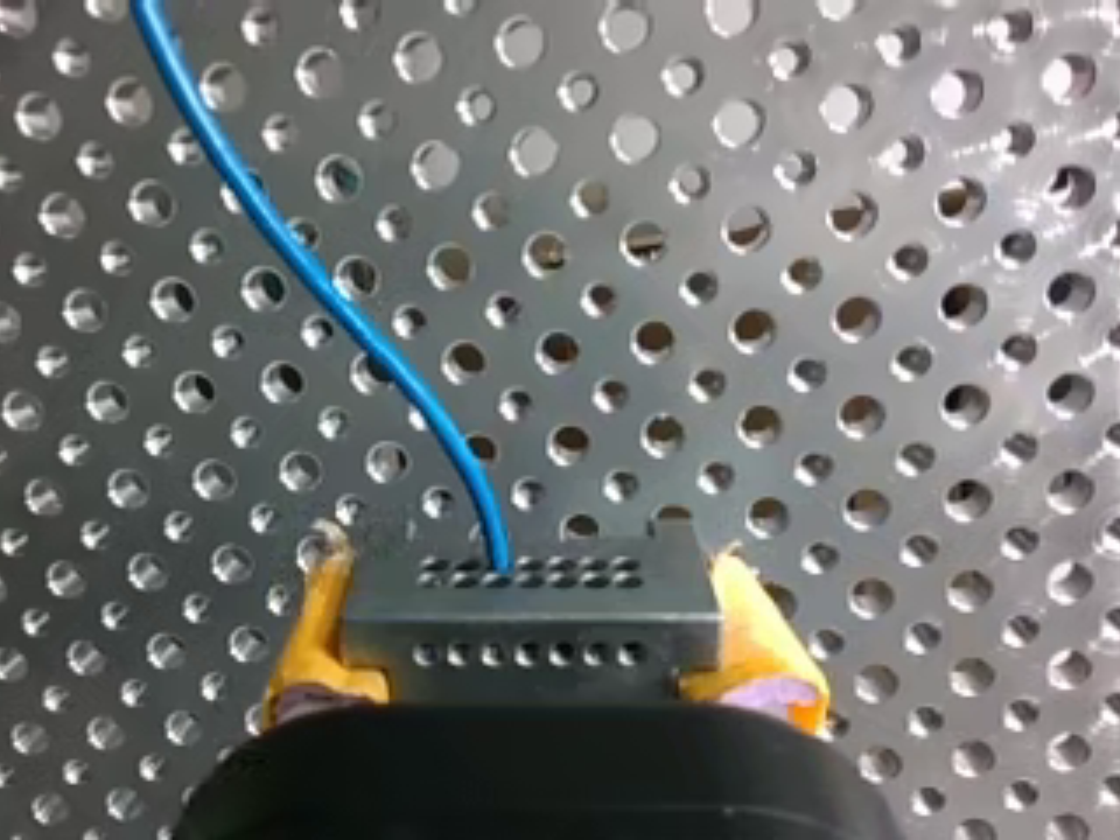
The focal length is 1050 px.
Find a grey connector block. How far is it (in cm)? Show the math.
Location: (582, 628)
Edges: (343, 635), (716, 609)
Size in the image = √((716 - 343)² + (635 - 609)²) = 374 px
Physical size ≈ 4.3 cm
Distance from the camera = focal length × physical size / size in the image = 1050 × 4.3 / 374 = 12.1 cm
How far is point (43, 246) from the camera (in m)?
0.225
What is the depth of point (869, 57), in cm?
19.9
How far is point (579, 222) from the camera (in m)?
0.212
